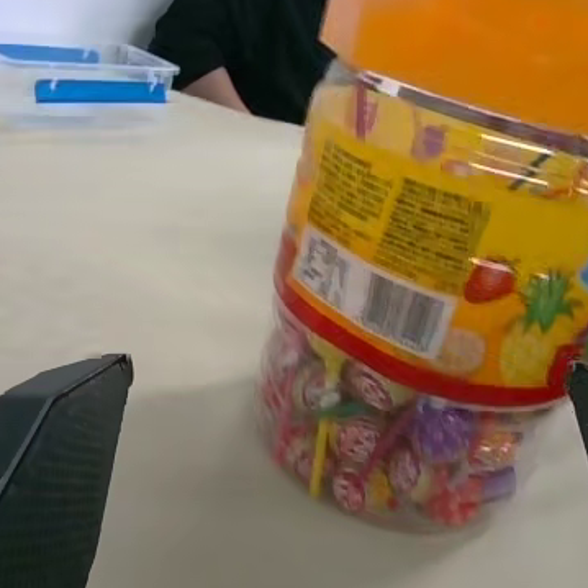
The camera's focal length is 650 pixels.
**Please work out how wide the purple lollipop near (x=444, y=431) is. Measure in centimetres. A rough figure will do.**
2 cm

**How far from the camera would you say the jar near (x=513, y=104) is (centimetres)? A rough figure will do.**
16 cm

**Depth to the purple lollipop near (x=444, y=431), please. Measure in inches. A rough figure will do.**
8 in

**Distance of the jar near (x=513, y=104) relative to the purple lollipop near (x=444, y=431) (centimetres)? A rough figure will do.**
10 cm

